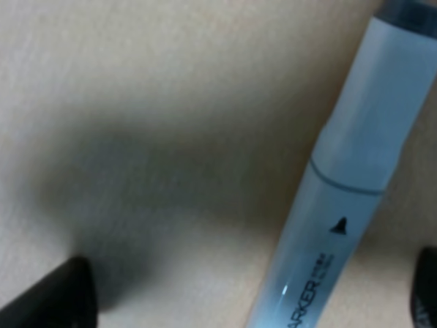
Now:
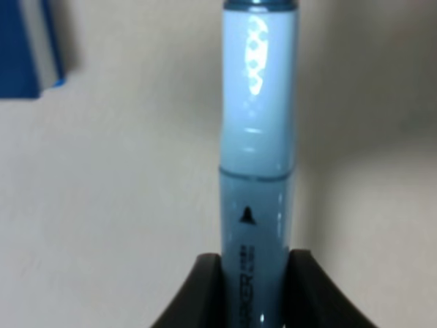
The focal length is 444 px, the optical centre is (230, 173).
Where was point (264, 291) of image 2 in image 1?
moved
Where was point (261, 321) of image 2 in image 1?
moved
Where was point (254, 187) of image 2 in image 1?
moved
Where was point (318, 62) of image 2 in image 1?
[302, 57]
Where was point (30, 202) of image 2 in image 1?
out of view
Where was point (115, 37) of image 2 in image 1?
out of view
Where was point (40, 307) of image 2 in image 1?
out of view
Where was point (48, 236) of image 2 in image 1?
out of view
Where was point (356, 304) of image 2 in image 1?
out of view
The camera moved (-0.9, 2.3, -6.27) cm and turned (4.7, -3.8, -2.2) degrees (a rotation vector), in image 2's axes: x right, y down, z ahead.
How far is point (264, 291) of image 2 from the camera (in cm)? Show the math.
Same point in image 1: it moved, so can't triangulate
Estimated depth ≈ 10.3 cm
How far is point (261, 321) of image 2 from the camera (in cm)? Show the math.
Same point in image 1: it moved, so can't triangulate
Estimated depth ≈ 10.6 cm
